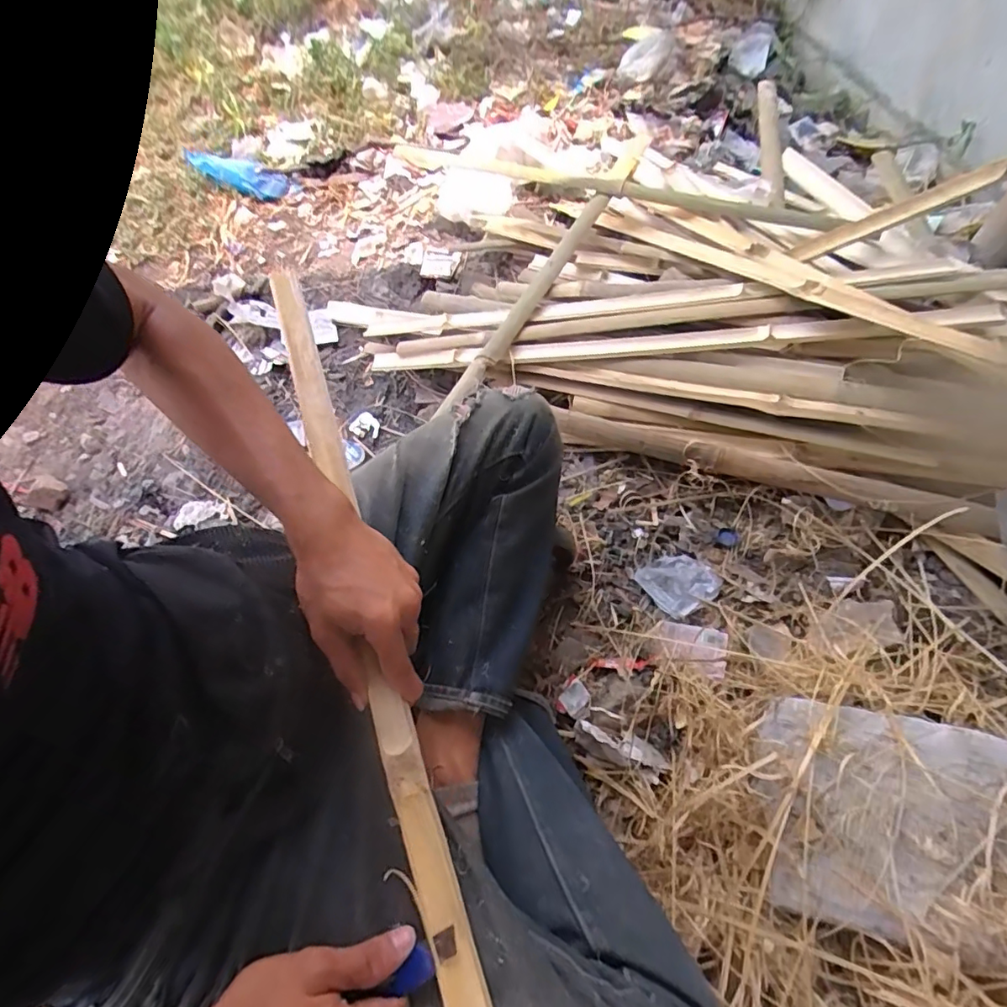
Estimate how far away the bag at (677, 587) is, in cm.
74.4
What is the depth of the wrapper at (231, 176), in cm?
126.0
